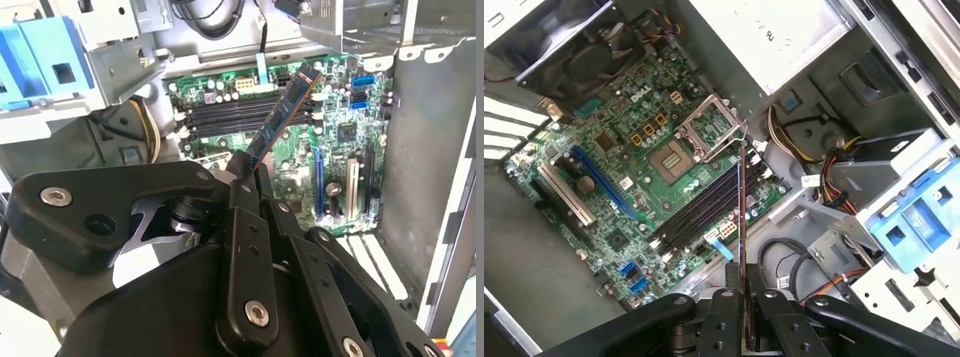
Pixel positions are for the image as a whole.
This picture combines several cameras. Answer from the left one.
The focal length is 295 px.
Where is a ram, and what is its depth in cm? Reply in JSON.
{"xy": [286, 111], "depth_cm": 14.4}
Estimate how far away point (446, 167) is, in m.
0.251
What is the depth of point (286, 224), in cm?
11.1
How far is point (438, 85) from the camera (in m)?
0.246
